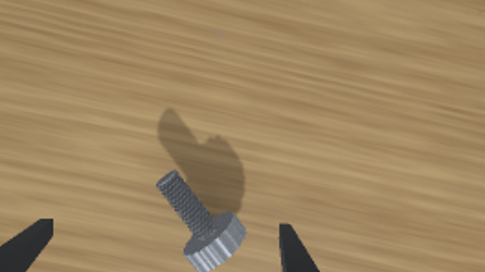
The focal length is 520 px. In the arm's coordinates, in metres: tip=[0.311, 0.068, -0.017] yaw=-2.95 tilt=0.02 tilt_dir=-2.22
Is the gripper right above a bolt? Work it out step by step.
Bolt: pixel (206, 230)
Spot straight below the gripper: (181, 184)
Offset right in the picture ~ 0.010 m
Offset up in the picture ~ -0.016 m
Picture right, in the arm's axes = (cos(yaw), sin(yaw)) = (cos(-2.95), sin(-2.95)) = (-0.982, -0.190)
Picture up, in the arm's axes = (-sin(yaw), cos(yaw)) = (0.190, -0.982)
Move = offset right * picture right + offset up * picture up = 0.010 * (-0.982, -0.190) + (-0.016) * (0.190, -0.982) = (-0.013, 0.014) m
Goal = tip + move = (0.311, 0.068) + (-0.013, 0.014) = (0.298, 0.082) m
Distance to move = sqrt((-0.013)**2 + 0.014**2) = 0.019 m
Lined up (within 0.02 m)? 0.019 < 0.02, so yes
